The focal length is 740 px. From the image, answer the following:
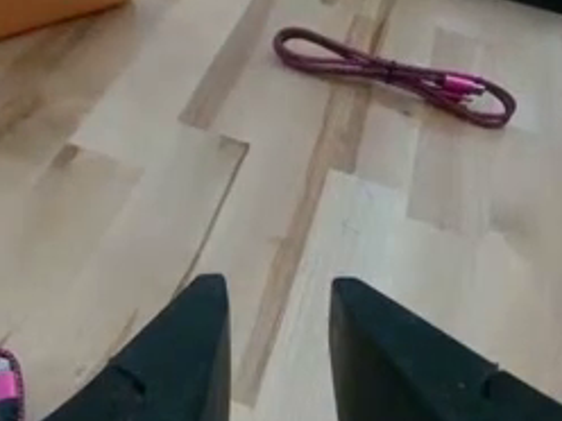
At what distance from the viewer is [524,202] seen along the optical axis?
40.8 centimetres

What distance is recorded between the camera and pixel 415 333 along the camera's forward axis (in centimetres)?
8.7

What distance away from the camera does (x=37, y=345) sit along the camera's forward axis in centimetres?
27.9

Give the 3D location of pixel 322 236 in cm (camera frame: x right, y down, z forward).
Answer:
(1.9, 1.2, 35.6)

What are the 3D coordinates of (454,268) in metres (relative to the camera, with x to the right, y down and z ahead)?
(0.081, 0.027, 0.359)

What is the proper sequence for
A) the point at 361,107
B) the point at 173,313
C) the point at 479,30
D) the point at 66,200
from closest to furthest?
the point at 173,313
the point at 66,200
the point at 361,107
the point at 479,30

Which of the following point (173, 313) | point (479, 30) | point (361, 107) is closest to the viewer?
point (173, 313)

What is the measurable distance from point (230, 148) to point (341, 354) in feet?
0.977

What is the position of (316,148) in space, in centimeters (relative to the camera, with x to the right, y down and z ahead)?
(1.8, -3.5, 40.5)

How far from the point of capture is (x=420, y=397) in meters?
0.072

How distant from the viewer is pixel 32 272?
0.304 metres

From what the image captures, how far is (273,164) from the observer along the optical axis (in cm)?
38.7

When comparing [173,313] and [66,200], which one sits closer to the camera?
[173,313]

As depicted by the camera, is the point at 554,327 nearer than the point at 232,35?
Yes

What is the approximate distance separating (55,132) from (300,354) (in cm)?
17.2

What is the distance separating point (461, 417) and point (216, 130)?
0.341 meters

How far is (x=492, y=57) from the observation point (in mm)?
522

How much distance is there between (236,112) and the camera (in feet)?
1.361

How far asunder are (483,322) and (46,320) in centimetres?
19.0

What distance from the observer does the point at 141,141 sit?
380mm

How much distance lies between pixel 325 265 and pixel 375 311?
0.819ft

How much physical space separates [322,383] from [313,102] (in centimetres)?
19.3
